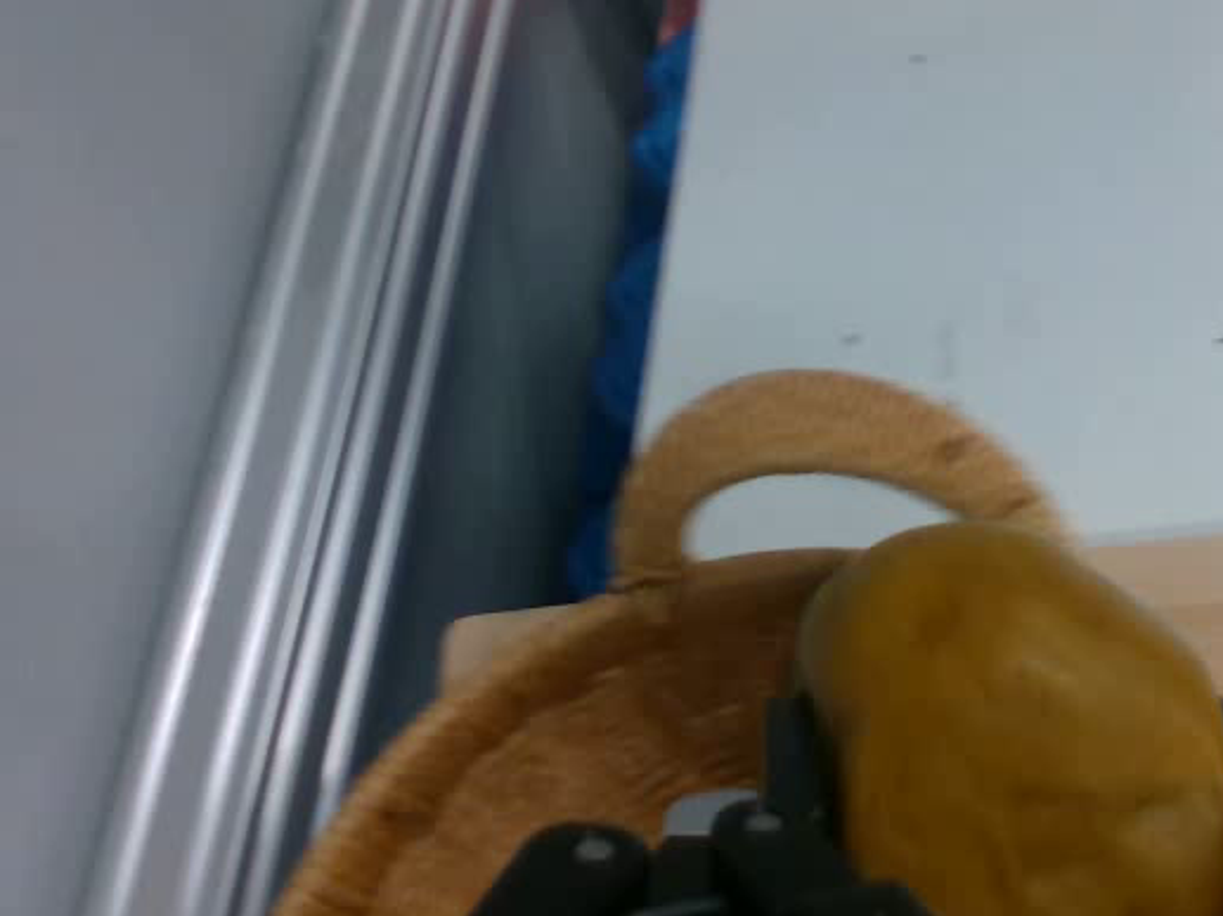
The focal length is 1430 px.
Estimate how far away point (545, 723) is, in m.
0.352
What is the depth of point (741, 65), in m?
0.523
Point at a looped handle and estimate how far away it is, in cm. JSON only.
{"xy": [769, 424], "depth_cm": 29.0}
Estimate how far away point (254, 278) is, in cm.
62.3
